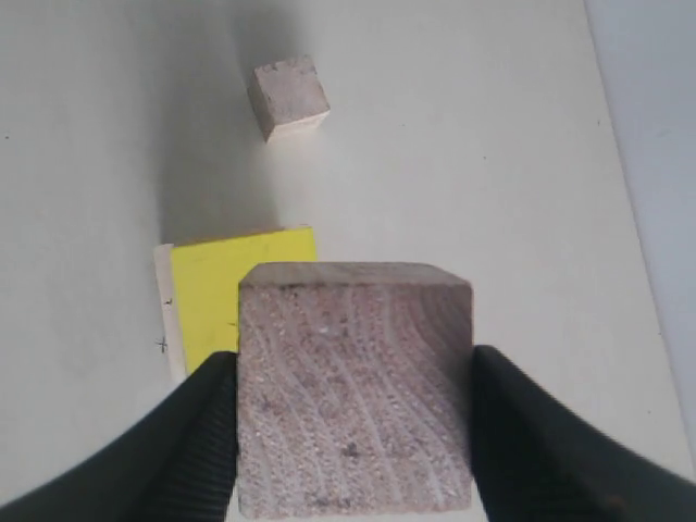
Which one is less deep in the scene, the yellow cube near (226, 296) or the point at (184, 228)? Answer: The yellow cube near (226, 296).
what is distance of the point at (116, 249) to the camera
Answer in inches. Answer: 13.5 inches.
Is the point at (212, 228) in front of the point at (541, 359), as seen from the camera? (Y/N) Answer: Y.
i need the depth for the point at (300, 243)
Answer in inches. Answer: 9.1 inches.
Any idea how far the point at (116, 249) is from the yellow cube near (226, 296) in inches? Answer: 6.2 inches.
